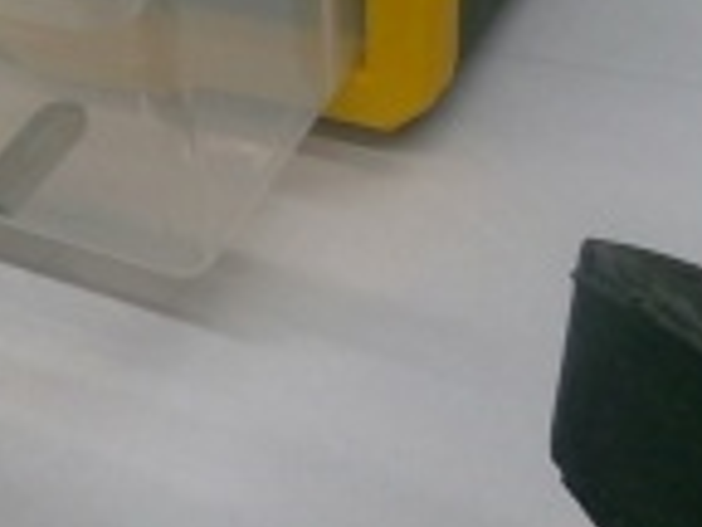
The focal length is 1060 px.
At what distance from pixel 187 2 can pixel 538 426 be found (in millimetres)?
109

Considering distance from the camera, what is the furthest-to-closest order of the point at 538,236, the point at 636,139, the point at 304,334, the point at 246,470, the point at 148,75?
1. the point at 636,139
2. the point at 538,236
3. the point at 304,334
4. the point at 246,470
5. the point at 148,75

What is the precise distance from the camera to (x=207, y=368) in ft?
0.750

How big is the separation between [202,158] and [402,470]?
2.83 inches

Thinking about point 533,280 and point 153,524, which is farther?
point 533,280

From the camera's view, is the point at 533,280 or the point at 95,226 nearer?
the point at 95,226

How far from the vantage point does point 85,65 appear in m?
0.185

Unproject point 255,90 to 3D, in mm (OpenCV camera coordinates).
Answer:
(-20, -35, 213)

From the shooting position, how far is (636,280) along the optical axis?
10.2 centimetres

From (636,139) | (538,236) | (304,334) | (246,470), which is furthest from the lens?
(636,139)

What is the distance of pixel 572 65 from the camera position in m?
0.314

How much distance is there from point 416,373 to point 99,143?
8.2 centimetres

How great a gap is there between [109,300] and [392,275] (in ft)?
0.217

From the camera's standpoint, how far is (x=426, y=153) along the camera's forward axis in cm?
28.4

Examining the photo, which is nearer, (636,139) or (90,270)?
(90,270)

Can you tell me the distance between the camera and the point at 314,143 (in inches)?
11.30

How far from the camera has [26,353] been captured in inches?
9.07

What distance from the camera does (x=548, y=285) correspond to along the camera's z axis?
0.249 m

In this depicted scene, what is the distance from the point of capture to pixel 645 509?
0.098 metres

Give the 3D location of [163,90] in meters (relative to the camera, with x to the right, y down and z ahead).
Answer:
(-0.033, -0.030, 0.184)

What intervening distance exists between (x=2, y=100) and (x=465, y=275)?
112 mm

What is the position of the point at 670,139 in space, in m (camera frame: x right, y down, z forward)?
(0.080, -0.032, 0.289)

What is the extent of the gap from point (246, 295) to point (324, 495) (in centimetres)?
5.7
